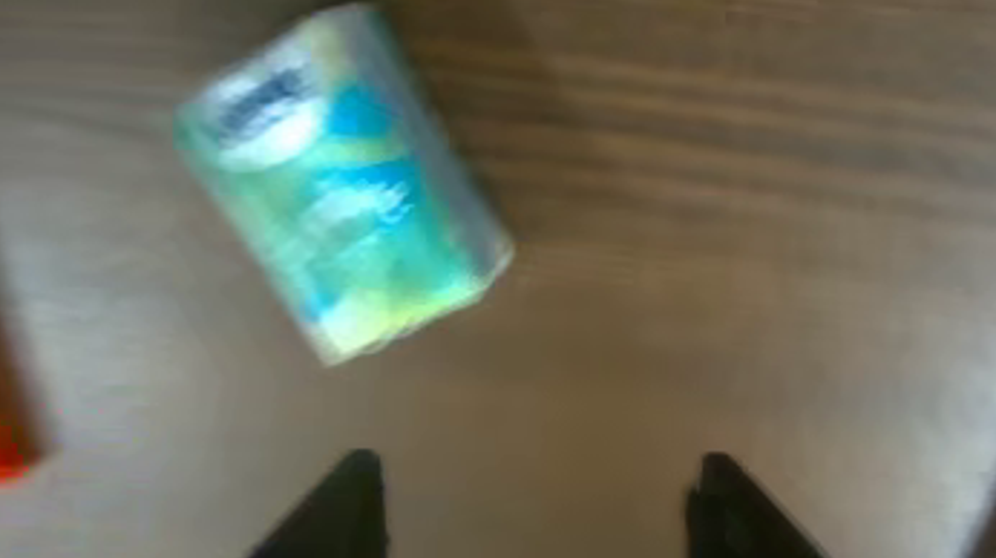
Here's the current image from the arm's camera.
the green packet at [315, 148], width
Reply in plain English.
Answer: I'd estimate 0.053 meters.
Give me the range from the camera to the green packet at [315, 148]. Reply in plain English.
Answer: Approximately 0.211 meters.
